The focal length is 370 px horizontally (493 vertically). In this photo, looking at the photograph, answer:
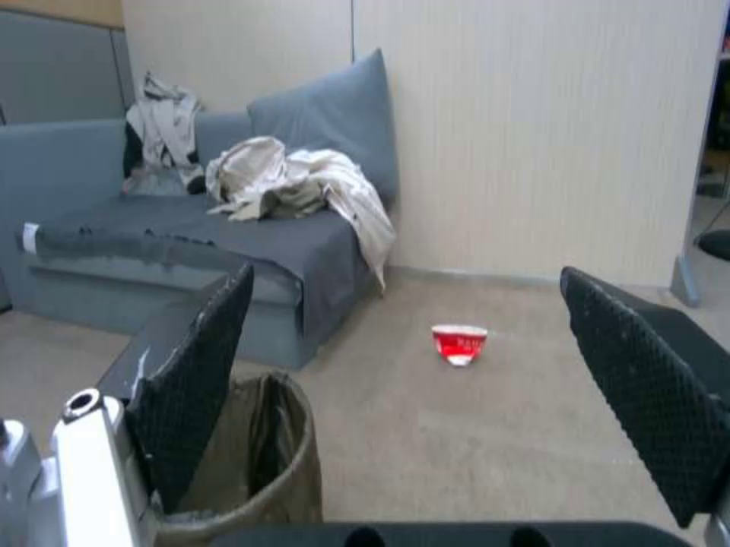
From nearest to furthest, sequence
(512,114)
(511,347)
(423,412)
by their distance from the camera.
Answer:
(423,412)
(511,347)
(512,114)

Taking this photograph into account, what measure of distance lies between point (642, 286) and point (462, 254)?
67.8 cm

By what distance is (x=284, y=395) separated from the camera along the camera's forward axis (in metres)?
0.603

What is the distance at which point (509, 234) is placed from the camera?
1.557 metres

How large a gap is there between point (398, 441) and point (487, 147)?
101.5 cm

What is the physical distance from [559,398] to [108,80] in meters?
2.241

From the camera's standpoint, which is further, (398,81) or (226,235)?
(398,81)

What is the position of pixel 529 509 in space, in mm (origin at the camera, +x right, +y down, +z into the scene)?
(308, 324, 706)

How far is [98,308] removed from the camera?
54.19 inches

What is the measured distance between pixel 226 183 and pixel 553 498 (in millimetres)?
1378

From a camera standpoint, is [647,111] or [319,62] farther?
[319,62]

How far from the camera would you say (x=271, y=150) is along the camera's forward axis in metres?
1.481

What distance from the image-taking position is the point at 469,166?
5.053 feet

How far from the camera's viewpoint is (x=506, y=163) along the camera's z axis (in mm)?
1495

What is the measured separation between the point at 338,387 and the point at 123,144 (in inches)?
59.30

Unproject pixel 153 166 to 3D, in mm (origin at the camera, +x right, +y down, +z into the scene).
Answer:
(-1023, -413, 1788)

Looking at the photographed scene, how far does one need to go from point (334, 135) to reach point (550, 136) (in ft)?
2.730

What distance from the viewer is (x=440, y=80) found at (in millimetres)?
1497

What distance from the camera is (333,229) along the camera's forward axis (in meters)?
1.216

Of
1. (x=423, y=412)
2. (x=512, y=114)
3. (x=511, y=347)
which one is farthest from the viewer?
(x=512, y=114)

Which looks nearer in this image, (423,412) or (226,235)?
(423,412)

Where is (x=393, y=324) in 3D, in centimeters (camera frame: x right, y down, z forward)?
(9.6, 11.5, 132.0)

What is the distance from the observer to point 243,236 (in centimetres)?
115.7
